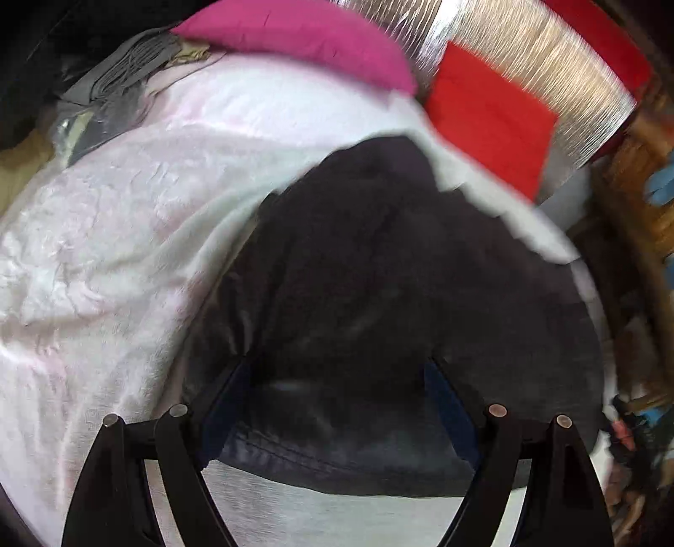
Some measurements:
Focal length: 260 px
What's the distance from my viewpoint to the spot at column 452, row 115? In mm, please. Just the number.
492
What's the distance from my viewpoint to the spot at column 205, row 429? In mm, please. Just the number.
64
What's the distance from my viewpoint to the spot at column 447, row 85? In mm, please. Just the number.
467
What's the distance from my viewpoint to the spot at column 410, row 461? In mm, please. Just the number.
113
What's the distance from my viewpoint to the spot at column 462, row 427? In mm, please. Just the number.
73
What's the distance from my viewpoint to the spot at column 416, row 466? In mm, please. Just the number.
113
